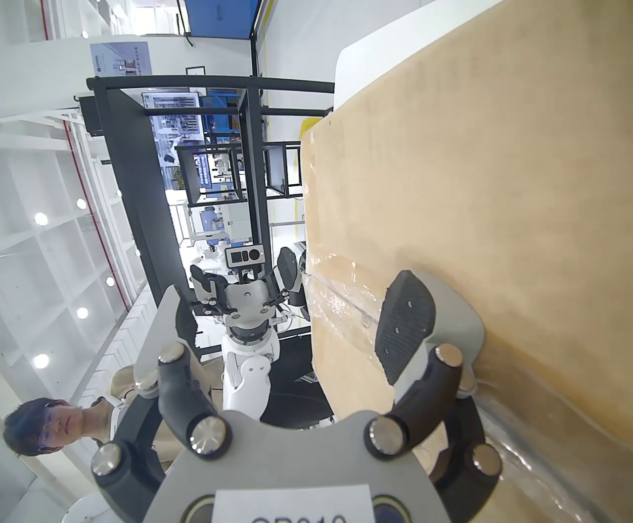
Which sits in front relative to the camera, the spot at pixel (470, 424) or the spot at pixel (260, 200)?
Of the two, the spot at pixel (470, 424) and the spot at pixel (260, 200), the one nearest the camera is the spot at pixel (470, 424).
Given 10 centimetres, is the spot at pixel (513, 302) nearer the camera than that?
Yep
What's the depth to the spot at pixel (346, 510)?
The spot at pixel (346, 510) lies at roughly 4.4 centimetres from the camera.
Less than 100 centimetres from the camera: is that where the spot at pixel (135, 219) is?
Yep
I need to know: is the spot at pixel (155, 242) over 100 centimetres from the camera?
Nope
